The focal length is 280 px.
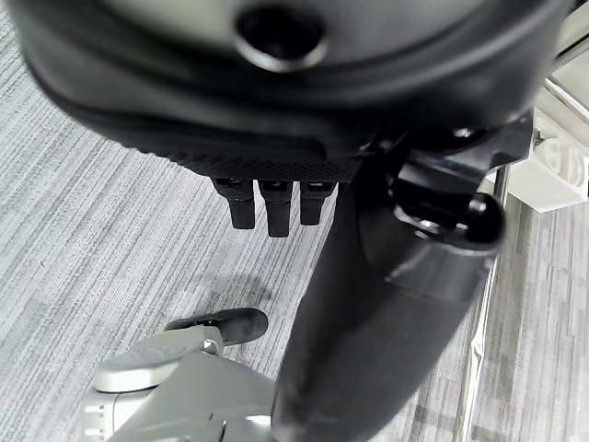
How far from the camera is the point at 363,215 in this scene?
2.83 inches

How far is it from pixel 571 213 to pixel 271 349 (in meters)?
1.200

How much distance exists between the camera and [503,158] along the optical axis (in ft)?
0.209

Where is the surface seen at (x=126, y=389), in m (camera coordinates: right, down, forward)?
(-0.171, 0.148, 0.265)

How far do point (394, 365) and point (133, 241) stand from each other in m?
0.615

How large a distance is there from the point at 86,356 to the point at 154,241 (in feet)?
0.752

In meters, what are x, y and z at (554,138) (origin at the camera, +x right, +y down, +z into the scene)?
(0.776, -0.292, 0.896)

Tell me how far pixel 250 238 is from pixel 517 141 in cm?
61.9

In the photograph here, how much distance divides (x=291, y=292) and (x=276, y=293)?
35mm

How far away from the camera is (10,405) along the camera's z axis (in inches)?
17.65

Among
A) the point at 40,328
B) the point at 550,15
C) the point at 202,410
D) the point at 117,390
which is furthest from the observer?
the point at 40,328

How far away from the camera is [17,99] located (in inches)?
21.54

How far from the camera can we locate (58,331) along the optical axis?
493 millimetres

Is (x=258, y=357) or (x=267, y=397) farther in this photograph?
(x=258, y=357)

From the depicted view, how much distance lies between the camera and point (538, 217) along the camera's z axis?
994 mm

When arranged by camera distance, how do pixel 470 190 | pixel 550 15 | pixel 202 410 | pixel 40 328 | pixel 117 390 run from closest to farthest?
pixel 550 15, pixel 470 190, pixel 202 410, pixel 117 390, pixel 40 328

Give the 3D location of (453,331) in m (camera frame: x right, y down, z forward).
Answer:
(0.040, 0.028, 0.079)

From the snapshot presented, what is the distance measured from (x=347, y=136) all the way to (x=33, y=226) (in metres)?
0.688

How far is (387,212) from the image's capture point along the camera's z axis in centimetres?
6.7

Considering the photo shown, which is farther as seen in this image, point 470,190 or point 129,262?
point 129,262

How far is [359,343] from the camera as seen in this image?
8.1 cm

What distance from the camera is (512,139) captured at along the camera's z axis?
0.061 m

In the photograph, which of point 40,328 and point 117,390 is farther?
point 40,328
